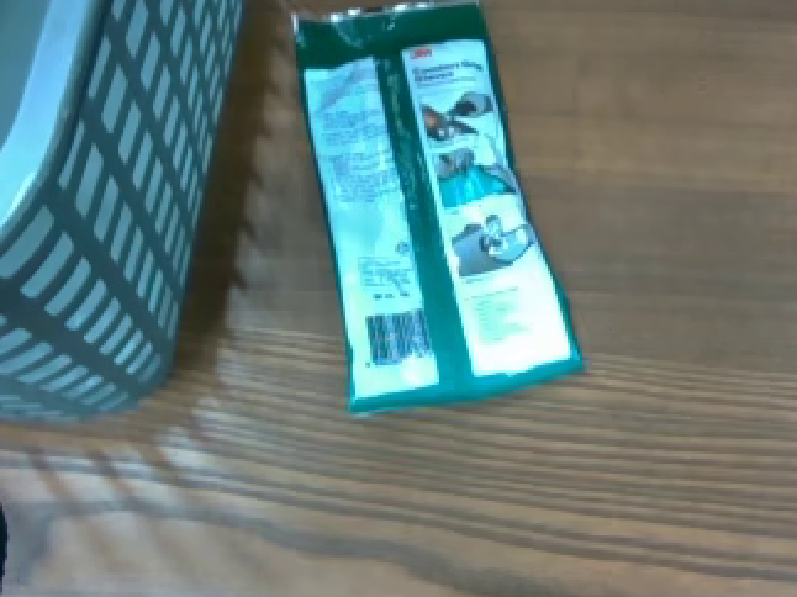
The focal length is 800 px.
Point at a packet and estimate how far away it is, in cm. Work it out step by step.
Location: (450, 299)
Endpoints: (325, 218), (518, 189)
Span in the image = √((518 − 325)² + (218 − 189)²) = 195 px
Physical span ≈ 12.3 cm
Distance from the camera = focal length × physical span / span in the image = 800 × 12.3 / 195 = 50.5 cm
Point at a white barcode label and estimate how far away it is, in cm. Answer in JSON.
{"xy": [396, 331], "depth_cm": 47.2}
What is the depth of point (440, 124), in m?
0.531
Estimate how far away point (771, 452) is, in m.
0.463
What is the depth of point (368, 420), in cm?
46.5
